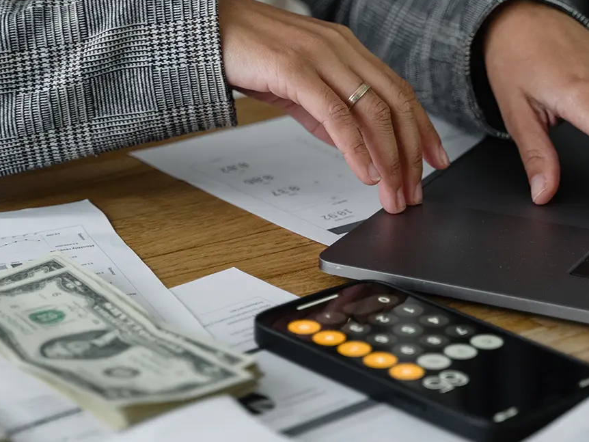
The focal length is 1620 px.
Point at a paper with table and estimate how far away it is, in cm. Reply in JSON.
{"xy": [283, 174], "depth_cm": 95.9}
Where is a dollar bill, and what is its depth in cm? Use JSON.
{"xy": [93, 343], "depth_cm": 70.3}
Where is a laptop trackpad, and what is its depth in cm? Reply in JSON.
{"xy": [573, 198], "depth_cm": 87.9}
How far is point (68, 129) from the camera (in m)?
0.900
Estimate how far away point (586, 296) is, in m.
0.754
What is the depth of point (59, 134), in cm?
89.9
